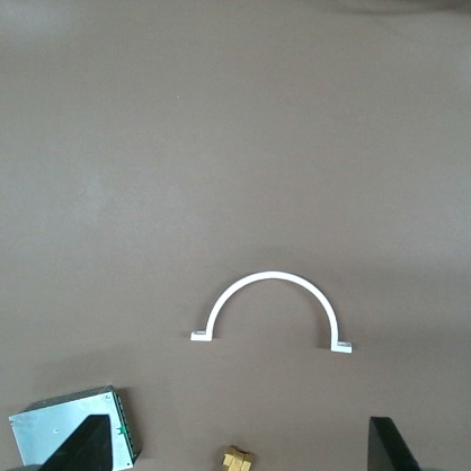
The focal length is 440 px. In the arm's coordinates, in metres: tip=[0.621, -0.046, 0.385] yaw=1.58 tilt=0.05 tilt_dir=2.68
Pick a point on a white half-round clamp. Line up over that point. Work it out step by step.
White half-round clamp: at (272, 275)
Where the gripper would land: (253, 310)
Gap right in the picture ≈ 0.024 m
Gap up in the picture ≈ 0.045 m
Picture right, in the arm's axes = (cos(yaw), sin(yaw)) = (cos(1.58), sin(1.58)) = (-0.009, 1.000)
Picture up, in the arm's axes = (-sin(yaw), cos(yaw)) = (-1.000, -0.009)
Move = gap right × picture right + gap up × picture up = 0.024 × (-0.009, 1.000) + 0.045 × (-1.000, -0.009) = (-0.045, 0.024) m
Target = tip + move = (0.621, -0.046) + (-0.045, 0.024) = (0.576, -0.022) m
Length of the move = √((-0.045)² + 0.024²) = 0.051 m
Lined up already (within 0.02 m)? 0.051 ≥ 0.02, so no
